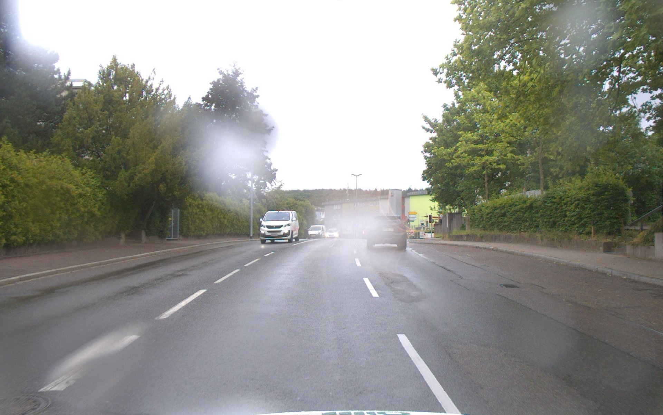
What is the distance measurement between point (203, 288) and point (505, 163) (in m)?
29.3

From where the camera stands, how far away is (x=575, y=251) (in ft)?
64.3

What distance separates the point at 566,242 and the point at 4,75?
2355cm

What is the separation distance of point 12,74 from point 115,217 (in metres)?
6.93

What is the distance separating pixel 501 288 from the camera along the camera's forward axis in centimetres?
1184

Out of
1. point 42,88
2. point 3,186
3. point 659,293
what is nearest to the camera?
point 659,293

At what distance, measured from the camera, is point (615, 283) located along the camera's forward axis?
12.5 m

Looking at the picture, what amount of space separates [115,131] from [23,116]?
3742mm

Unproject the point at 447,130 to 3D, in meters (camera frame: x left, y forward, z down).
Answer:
(-8.07, 40.73, -5.14)

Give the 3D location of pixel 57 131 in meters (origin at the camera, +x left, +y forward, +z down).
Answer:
(12.97, 25.86, -3.18)

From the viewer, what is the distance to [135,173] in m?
24.0

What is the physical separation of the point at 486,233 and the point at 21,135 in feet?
75.1

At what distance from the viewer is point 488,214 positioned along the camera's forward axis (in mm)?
31717

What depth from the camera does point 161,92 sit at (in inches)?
1067

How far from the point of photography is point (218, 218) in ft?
138

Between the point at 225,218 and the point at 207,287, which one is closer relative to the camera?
the point at 207,287

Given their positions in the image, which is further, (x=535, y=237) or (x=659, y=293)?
(x=535, y=237)

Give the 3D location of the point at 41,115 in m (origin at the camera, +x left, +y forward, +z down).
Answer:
(12.56, 23.68, -3.58)

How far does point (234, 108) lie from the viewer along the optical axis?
2047 inches

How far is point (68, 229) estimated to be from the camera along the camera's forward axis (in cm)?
2085

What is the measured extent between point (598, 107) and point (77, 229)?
1932cm

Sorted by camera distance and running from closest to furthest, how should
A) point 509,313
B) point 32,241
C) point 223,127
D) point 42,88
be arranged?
1. point 509,313
2. point 32,241
3. point 42,88
4. point 223,127

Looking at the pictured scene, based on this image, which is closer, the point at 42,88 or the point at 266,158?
the point at 42,88
